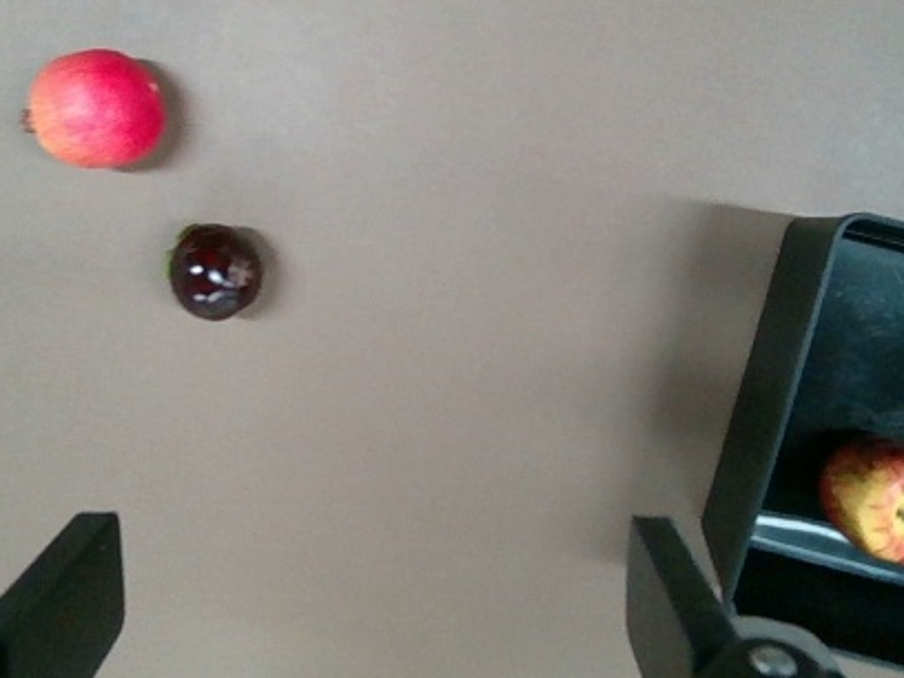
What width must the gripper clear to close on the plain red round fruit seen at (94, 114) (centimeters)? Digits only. 7.9
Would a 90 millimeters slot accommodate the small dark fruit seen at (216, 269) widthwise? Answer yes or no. yes
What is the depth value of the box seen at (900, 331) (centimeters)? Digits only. 55.2
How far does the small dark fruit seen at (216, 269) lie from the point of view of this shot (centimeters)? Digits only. 53.3
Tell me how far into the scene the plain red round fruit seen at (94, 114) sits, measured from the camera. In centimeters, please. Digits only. 51.5
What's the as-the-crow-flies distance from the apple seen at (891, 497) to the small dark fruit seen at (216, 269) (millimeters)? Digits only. 425
